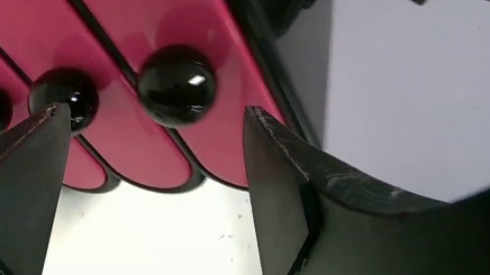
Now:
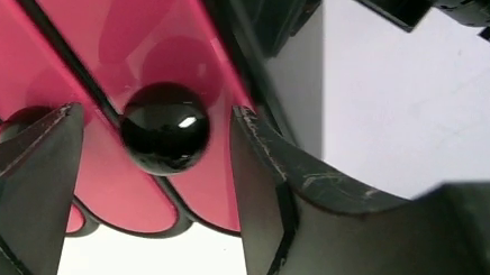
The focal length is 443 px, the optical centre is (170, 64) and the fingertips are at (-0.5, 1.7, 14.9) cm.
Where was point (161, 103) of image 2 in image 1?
[173, 63]
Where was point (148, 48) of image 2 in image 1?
[162, 14]
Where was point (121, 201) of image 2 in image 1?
[139, 156]
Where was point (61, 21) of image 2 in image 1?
out of view
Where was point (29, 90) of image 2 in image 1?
[56, 53]
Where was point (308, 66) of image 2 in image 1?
[318, 40]
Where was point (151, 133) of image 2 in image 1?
[163, 91]
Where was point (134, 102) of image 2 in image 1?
[149, 62]
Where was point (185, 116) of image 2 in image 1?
[195, 74]
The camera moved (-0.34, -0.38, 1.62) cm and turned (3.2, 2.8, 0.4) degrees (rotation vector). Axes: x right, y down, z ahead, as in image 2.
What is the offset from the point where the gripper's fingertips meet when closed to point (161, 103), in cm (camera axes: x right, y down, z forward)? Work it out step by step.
In image 1: (173, 63)
Lens distortion: small
Without the rotation = (173, 63) rotated by (-3.2, -2.8, -0.4) degrees = (151, 88)
Parallax in y = 88 - 103 = -15 px
Pixels from centre = 88 - 64 = 24 px
Depth = (focal length * move down - pixels from centre * move ahead) / parallax = (443 * (-0.38) - 24 * 1.62) / (-15) = (-168.34 - 38.88) / (-15) = -207.22 / (-15) = 13.8 cm
Right of the camera = (x - centre x) * depth / focal length = (161 - 170) * 13.8 / 443 = -0.3 cm
Down from the camera = (y - centre y) * depth / focal length = (103 - 64) * 13.8 / 443 = 1.2 cm
From the fingertips = (right, down, depth) - fingertips = (-0.3, 1.2, 13.8) - (-0.5, 1.7, 14.9) = (0.2, -0.5, -1.1) cm
Between the fingers? maybe
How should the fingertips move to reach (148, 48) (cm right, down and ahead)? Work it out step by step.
In image 1: (162, 14)
Lens distortion: small
Without the rotation = (162, 14) rotated by (-3.2, -2.8, -0.4) degrees = (140, 39)
Parallax in y = 39 - 48 = -9 px, too small to triangulate
Depth ~ 14.2 cm
Right of the camera = (x - centre x) * depth / focal length = (148 - 170) * 14.2 / 443 = -0.7 cm
Down from the camera = (y - centre y) * depth / focal length = (48 - 64) * 14.2 / 443 = -0.5 cm
From the fingertips = (right, down, depth) - fingertips = (-0.7, -0.5, 14.2) - (-0.5, 1.7, 14.9) = (-0.2, -2.2, -0.7) cm
Between the fingers? no
